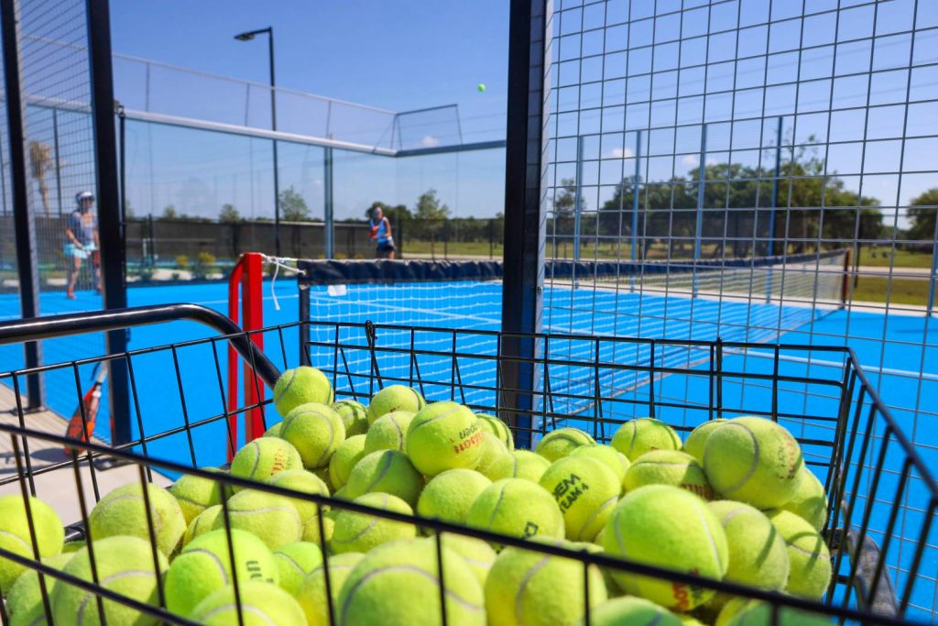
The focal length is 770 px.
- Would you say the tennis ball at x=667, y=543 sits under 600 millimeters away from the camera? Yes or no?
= Yes
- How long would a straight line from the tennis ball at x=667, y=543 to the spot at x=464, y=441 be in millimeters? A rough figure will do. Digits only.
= 155
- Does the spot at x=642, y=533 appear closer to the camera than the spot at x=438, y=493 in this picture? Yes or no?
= Yes
